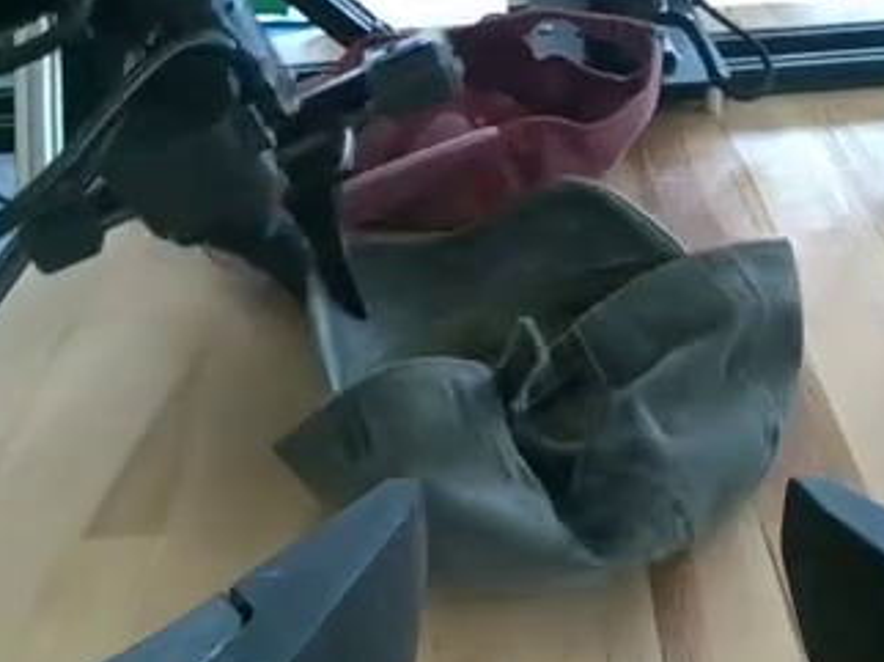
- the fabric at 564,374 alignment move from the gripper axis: right 0.1 cm, down 6.9 cm
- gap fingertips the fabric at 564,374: 23.3 cm
